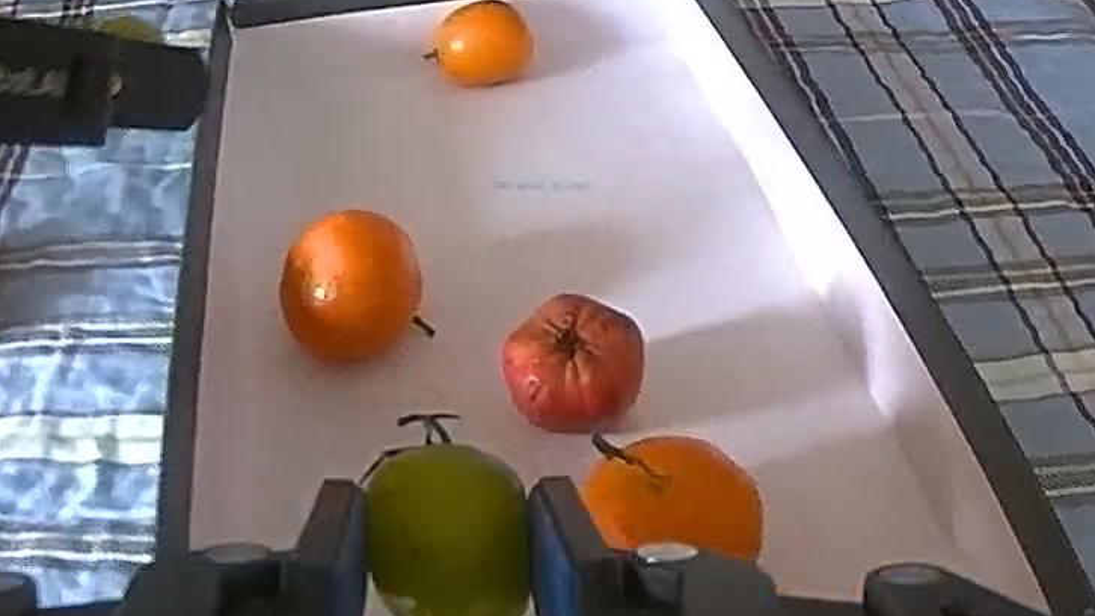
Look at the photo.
1. To pick up the red fruit at (x=575, y=363), how wide is it across?
~32 millimetres
2. Is the red fruit at (x=575, y=363) farther from the camera than the round orange citrus at (x=483, y=43), or is it the other way around?
the round orange citrus
